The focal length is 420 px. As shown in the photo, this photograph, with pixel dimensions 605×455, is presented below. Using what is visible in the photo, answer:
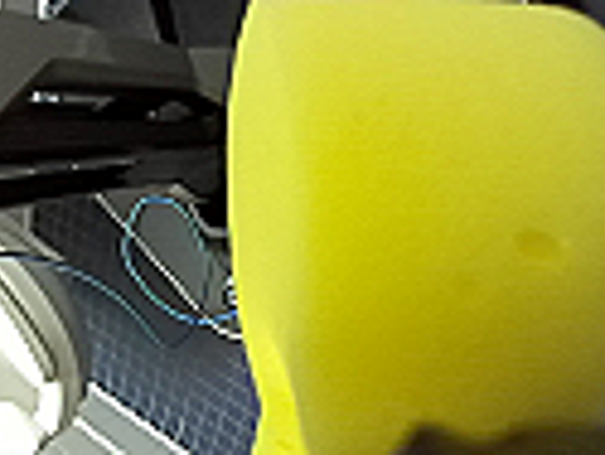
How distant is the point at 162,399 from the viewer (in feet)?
3.612

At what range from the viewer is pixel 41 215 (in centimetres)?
110.4

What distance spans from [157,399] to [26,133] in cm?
106.6

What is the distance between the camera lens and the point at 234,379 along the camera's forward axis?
98.5 centimetres

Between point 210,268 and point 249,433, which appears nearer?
point 210,268

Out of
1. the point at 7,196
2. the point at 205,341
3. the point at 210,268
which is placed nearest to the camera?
the point at 7,196

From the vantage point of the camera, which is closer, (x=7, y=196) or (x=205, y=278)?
(x=7, y=196)

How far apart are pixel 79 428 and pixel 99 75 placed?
1145 mm

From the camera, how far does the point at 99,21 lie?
580 millimetres

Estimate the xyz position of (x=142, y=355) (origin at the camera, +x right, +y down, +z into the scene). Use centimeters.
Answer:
(-41.8, 33.6, 109.2)

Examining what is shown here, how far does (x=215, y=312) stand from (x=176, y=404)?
2.176 feet

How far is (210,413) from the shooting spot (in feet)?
3.417

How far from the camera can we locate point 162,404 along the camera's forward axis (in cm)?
110.5

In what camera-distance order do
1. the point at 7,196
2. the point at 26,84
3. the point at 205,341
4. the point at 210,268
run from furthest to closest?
the point at 205,341
the point at 210,268
the point at 7,196
the point at 26,84

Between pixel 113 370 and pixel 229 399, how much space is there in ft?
1.261

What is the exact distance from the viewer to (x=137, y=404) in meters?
1.149

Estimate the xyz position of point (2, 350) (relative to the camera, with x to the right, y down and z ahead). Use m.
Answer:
(-0.604, 0.249, 0.831)

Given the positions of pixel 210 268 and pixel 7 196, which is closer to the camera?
pixel 7 196

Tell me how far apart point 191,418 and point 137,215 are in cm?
70.4

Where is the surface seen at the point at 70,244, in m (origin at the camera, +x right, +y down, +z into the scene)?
(-0.610, 0.045, 1.094)

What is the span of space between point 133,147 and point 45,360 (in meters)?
0.488

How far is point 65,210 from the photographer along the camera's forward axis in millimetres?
1061

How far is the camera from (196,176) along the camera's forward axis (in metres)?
0.449
